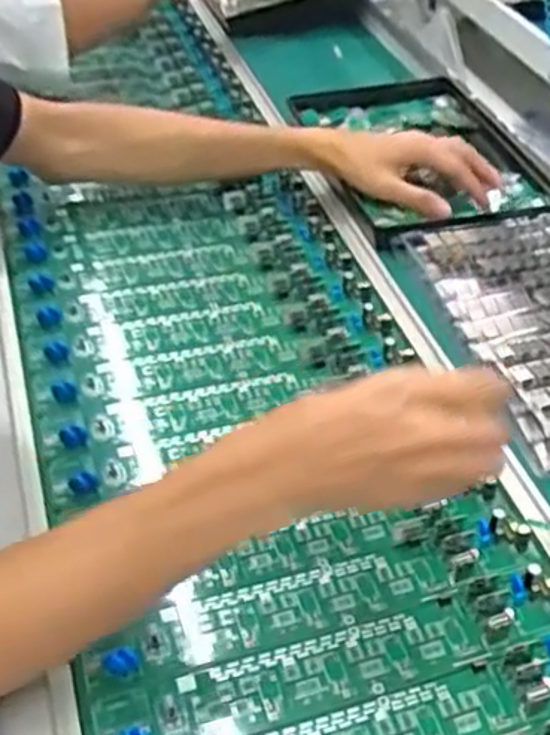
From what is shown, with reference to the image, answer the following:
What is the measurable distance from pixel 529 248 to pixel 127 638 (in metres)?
0.502

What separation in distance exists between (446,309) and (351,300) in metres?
0.086

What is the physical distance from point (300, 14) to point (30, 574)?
1.032m

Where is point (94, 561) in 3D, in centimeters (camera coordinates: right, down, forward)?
(-8.9, 9.8, 45.3)

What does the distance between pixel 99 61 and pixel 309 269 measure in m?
0.603

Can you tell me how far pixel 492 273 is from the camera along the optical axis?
0.769 metres

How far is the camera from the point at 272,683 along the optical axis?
19.25 inches

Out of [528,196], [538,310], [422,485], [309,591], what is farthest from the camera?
[528,196]

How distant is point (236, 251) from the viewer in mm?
855

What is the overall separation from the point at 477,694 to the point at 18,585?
25.0cm

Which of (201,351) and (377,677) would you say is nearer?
(377,677)

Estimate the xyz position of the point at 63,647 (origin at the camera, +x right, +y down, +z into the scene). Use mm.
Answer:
(-106, 143, 460)

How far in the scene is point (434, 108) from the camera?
41.54 inches

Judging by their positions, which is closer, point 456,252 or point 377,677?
point 377,677

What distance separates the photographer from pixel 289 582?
54.7 centimetres

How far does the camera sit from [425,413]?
46.0 cm

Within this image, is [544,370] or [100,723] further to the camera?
[544,370]

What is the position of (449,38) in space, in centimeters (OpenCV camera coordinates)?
(23.8, -43.8, 122.4)

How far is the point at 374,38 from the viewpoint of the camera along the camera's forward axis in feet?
4.230

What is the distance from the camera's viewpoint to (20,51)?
1.064 m

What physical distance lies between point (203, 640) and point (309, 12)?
39.37 inches

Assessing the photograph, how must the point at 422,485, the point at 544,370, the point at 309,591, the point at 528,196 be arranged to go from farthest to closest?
1. the point at 528,196
2. the point at 544,370
3. the point at 309,591
4. the point at 422,485

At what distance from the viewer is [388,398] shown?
0.461 m
